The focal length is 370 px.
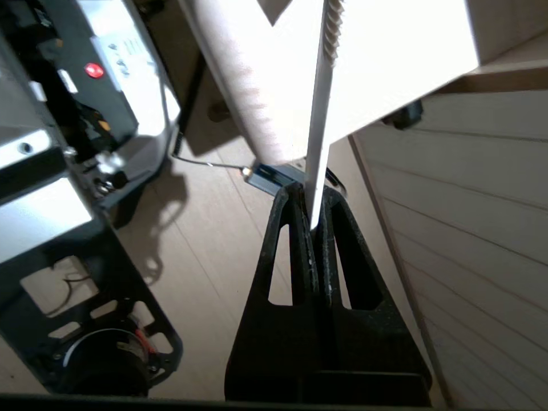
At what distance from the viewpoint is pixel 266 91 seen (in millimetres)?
262

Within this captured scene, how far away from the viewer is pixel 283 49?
0.853ft

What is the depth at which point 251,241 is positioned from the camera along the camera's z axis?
3.483 ft

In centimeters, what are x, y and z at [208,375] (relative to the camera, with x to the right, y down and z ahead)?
(-19.8, 51.8, 111.5)

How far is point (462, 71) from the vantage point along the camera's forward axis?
0.287 meters

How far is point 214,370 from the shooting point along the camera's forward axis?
111.5 cm

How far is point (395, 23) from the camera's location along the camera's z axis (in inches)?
10.74

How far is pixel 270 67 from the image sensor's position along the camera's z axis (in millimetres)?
260

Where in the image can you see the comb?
(323, 113)

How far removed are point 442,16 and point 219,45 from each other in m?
0.172

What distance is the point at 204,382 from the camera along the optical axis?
3.667ft

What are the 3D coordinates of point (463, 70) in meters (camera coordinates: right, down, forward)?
(0.150, -0.107, 0.287)
